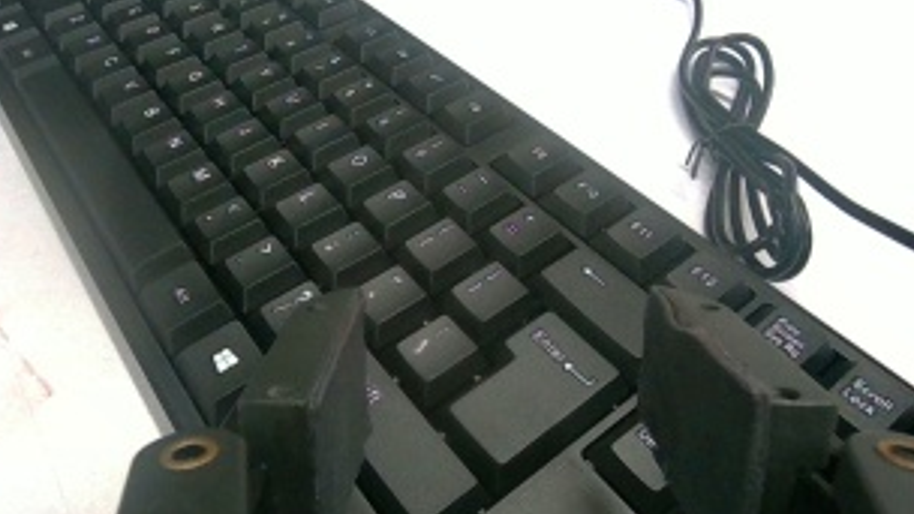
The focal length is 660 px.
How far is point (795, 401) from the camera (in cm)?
7.0
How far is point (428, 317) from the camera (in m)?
0.15
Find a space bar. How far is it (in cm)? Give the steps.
Location: (145, 244)
Opposite edges: (74, 188), (126, 157)
Apparent size = √((126 − 74)² + (188 − 157)²) = 61 px
Physical size ≈ 1.6 cm
Distance from the camera = focal length × physical size / apparent size = 660 × 1.6 / 61 = 17.3 cm
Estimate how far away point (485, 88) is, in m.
0.20
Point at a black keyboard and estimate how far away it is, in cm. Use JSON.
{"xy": [278, 160], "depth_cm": 18.3}
